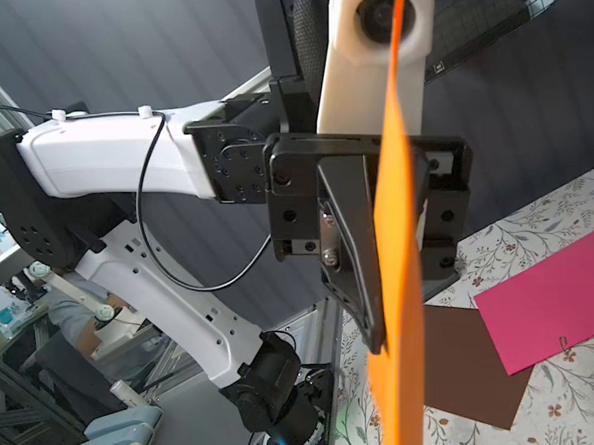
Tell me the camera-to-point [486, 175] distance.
0.679 m
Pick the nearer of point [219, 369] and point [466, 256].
point [219, 369]
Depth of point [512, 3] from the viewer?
0.459 m
